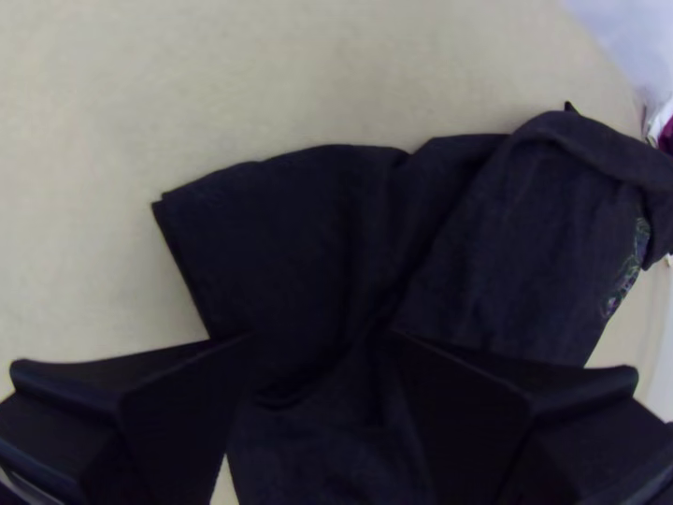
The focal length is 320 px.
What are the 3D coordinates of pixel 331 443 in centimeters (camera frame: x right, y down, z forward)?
(-0.2, 9.6, 14.2)

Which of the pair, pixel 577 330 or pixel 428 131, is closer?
pixel 428 131

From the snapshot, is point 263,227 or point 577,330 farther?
point 577,330

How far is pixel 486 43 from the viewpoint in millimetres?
184

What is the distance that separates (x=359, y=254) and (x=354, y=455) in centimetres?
10.6

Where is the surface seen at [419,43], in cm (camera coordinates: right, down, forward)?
(5.2, -12.7, 16.2)

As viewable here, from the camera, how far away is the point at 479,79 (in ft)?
0.589

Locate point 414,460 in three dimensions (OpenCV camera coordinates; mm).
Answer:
(47, 121, 156)

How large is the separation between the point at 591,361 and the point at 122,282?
0.411 meters

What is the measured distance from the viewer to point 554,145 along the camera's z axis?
178mm

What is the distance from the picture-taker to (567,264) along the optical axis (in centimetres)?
19.9

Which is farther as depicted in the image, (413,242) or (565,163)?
(565,163)

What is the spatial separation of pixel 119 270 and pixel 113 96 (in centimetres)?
8.1

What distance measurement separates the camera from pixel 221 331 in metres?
0.128

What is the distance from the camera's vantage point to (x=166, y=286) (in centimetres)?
12.3

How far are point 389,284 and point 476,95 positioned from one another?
0.451 ft

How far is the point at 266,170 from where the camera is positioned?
0.429ft

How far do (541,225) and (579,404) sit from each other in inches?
7.32

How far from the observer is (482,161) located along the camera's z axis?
16.5 centimetres

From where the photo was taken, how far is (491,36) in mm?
186

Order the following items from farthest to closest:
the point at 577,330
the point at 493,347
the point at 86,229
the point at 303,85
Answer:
the point at 577,330 > the point at 493,347 > the point at 303,85 > the point at 86,229

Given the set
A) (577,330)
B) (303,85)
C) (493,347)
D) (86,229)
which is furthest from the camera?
(577,330)

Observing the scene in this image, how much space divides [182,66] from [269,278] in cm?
10.7
